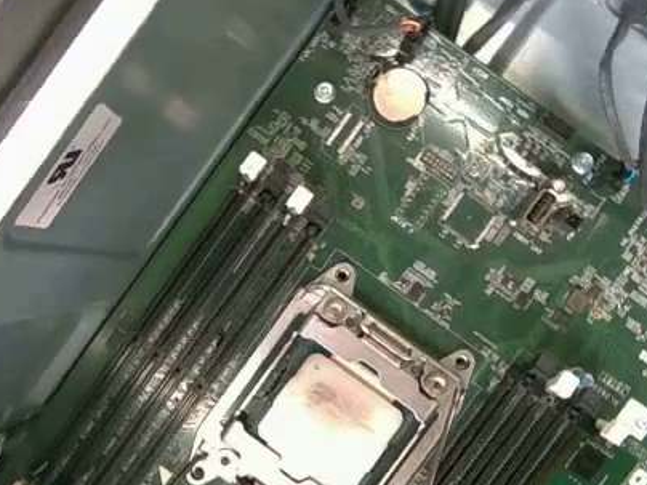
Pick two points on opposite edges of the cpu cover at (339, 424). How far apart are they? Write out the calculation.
Real span ~ 7.7 cm
Opposite edges: (248, 359), (413, 478)
Apparent span = sqrt((413 - 248)**2 + (478 - 359)**2) = 203 px
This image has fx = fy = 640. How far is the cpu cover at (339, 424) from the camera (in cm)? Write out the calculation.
Distance = focal length * real span / apparent span = 640 * 7.7 / 203 = 24.3 cm
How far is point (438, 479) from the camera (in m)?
0.239
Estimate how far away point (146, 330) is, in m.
0.241
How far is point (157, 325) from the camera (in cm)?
24.2
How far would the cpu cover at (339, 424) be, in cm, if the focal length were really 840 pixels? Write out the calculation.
Distance = focal length * real span / apparent span = 840 * 7.7 / 203 = 31.9 cm
